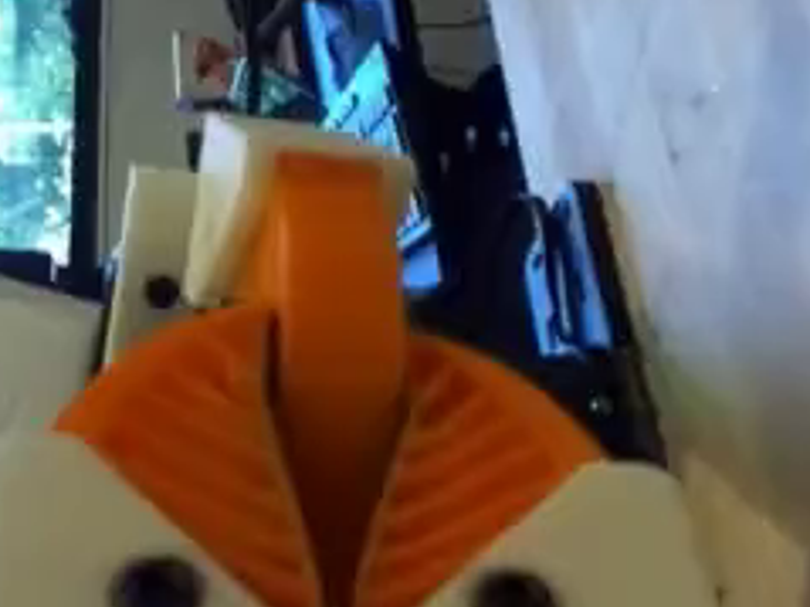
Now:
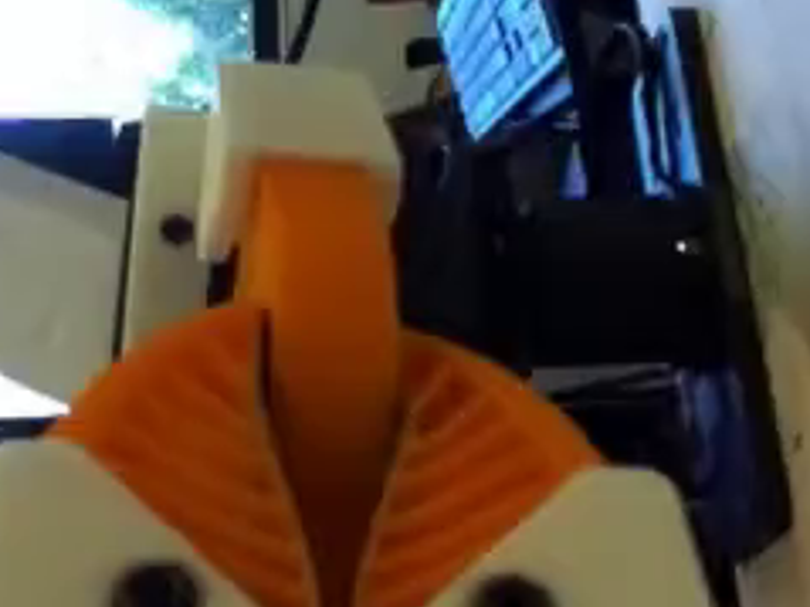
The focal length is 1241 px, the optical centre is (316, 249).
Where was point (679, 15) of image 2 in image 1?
[581, 187]
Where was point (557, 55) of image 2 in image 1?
[424, 226]
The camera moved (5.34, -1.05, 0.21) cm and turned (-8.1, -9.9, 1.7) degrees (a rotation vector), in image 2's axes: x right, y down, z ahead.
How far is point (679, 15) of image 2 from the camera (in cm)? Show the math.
Match in image 1: (581, 187)
Lens distortion: small
With the camera's turn undone = (581, 187) rotated by (8.1, 9.9, -1.7) degrees = (819, -12)
Disparity in x = 819 - 679 = 140 px
Pixels from centre = 819 - 316 = 503 px
Depth = (focal length × move right - pixels from centre × move ahead) / disparity = (1241 × 5.34 - 503 × 0.21) / 140 = (6626.94 - 105.63) / 140 = 6521.31 / 140 = 46.6 cm
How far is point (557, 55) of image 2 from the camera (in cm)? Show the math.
Match in image 1: (424, 226)
Lens distortion: small
With the camera's turn undone = (424, 226) rotated by (8.1, 9.9, -1.7) degrees = (645, 38)
Disparity in x = 645 - 557 = 88 px
Pixels from centre = 645 - 316 = 329 px
Depth = (focal length × move right - pixels from centre × move ahead) / disparity = (1241 × 5.34 - 329 × 0.21) / 88 = (6626.94 - 69.09) / 88 = 6557.85 / 88 = 74.5 cm
